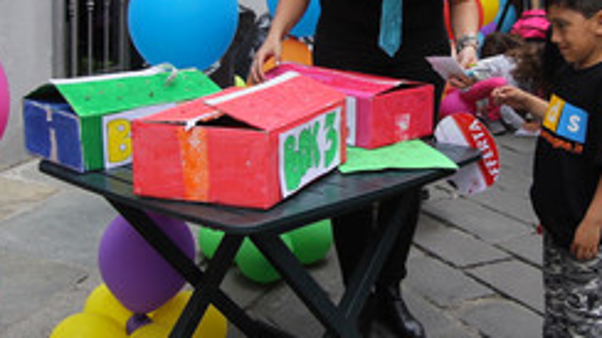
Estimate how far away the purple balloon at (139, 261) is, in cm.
289.6
